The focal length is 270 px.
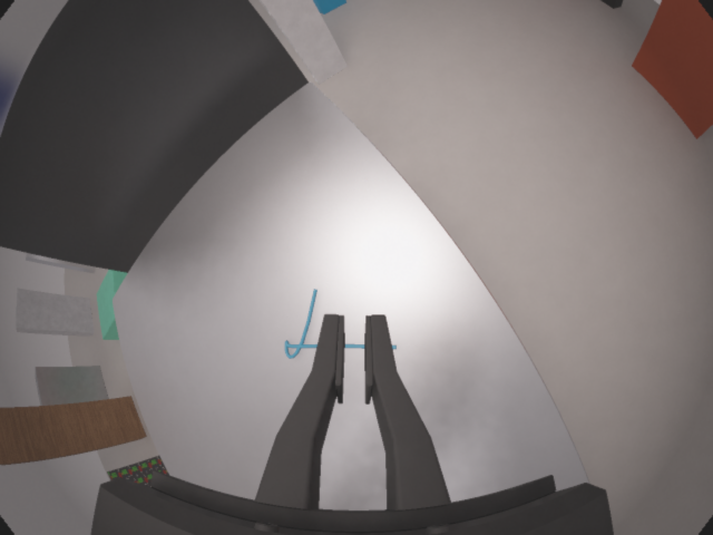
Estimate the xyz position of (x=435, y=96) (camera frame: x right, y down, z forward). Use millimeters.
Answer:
(366, -797, 1047)

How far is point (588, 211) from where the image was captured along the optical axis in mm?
772

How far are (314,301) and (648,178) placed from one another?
4.934ft

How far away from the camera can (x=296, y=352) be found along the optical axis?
1.104 feet

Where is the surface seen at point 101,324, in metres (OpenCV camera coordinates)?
(-1.976, 0.445, 1.398)

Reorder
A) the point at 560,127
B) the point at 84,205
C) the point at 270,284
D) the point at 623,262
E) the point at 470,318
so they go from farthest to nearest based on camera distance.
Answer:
1. the point at 560,127
2. the point at 623,262
3. the point at 84,205
4. the point at 270,284
5. the point at 470,318

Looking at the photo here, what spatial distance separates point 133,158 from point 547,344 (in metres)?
1.330

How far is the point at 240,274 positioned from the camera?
0.392 metres

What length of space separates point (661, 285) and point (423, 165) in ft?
3.914

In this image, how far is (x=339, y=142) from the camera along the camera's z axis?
373 millimetres

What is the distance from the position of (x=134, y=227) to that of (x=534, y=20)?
2299 mm

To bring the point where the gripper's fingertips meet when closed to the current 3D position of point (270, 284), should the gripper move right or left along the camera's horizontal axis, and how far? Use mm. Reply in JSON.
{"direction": "left", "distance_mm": 122}

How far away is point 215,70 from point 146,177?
0.978 ft

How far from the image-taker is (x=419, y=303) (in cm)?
30.3

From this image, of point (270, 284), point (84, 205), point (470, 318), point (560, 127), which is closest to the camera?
point (470, 318)

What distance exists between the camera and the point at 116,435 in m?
1.137

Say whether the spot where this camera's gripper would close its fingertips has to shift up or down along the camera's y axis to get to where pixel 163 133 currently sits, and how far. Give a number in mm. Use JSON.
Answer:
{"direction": "up", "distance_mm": 310}

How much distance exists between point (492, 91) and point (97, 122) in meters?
1.424

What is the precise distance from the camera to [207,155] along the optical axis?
550 millimetres

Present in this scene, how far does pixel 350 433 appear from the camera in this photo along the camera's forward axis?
0.302 metres

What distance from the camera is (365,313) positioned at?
32.1cm

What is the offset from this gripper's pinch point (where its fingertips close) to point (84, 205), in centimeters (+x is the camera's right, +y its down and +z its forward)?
(-65.0, -17.0, 29.8)

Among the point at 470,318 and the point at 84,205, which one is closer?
the point at 470,318

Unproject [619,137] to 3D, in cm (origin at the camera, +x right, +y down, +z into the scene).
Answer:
(124.4, -61.3, 72.7)

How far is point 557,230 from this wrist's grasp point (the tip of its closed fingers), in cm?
105.2

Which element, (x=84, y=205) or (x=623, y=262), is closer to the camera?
(x=84, y=205)
